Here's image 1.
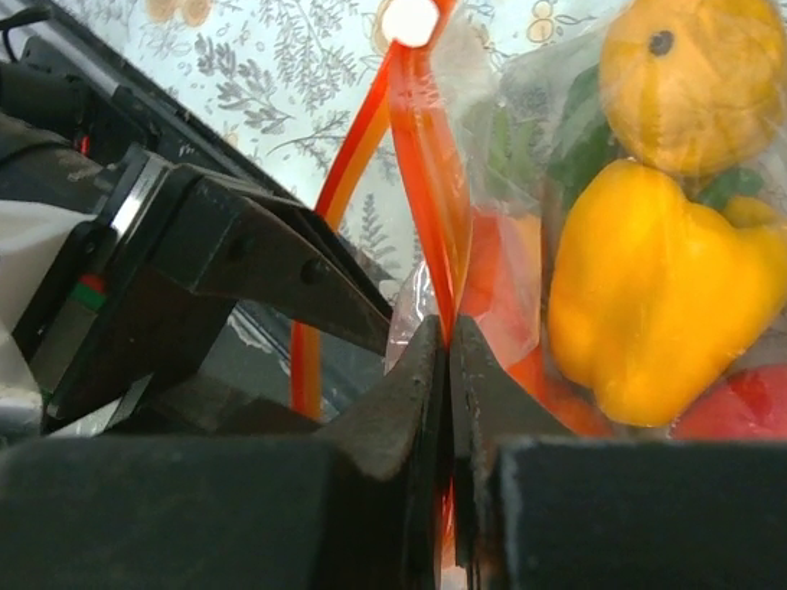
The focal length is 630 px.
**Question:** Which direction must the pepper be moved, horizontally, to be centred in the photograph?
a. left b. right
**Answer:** a. left

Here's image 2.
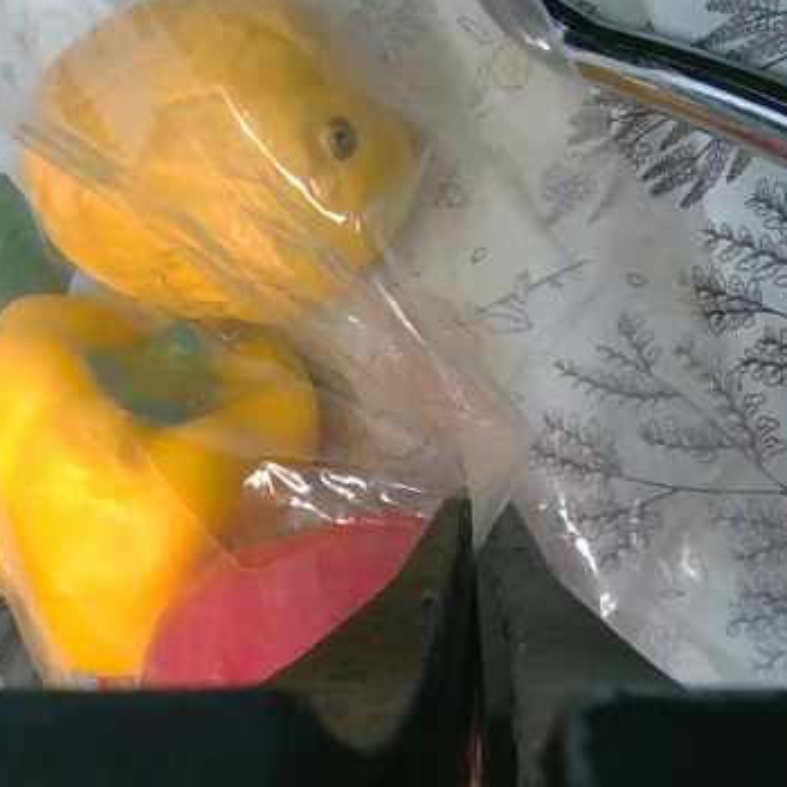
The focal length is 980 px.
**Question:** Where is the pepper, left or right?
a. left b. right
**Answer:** a. left

